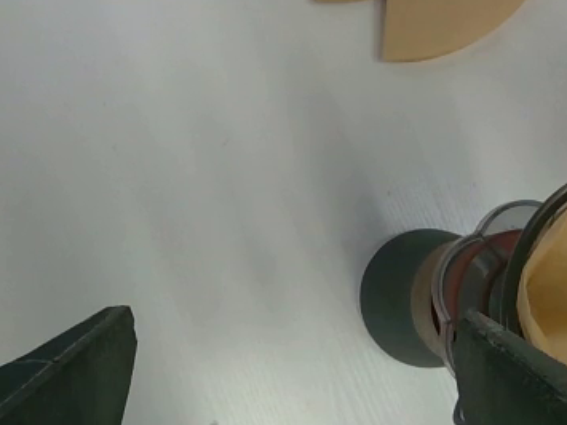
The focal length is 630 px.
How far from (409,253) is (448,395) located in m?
0.101

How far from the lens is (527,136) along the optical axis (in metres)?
0.436

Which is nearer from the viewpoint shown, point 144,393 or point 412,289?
point 412,289

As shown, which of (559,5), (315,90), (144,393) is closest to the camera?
(144,393)

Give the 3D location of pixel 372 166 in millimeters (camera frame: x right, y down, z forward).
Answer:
(60, -30, 418)

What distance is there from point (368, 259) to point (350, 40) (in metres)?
0.147

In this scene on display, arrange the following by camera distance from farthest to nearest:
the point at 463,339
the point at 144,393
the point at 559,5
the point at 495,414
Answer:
1. the point at 559,5
2. the point at 144,393
3. the point at 463,339
4. the point at 495,414

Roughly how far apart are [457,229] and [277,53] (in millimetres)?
168

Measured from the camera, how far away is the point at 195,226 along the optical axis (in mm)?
398

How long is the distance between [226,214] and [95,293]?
0.095 meters

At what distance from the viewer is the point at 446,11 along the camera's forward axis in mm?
426

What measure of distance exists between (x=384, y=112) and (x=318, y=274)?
11.7 cm

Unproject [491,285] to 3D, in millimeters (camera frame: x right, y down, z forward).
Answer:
(85, 30, 252)

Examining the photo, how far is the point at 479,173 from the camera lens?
1.405 feet

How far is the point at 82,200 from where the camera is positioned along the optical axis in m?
0.390

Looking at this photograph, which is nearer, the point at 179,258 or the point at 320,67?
the point at 179,258

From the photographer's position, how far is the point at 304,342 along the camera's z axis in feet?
1.308

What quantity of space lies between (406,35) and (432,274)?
7.41 inches

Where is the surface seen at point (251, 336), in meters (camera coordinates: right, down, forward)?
(-0.020, 0.079, 0.395)

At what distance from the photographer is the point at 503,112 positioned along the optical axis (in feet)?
1.429

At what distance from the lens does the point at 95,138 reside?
0.395 meters

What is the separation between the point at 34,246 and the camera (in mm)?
382

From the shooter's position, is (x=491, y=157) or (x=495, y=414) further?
(x=491, y=157)
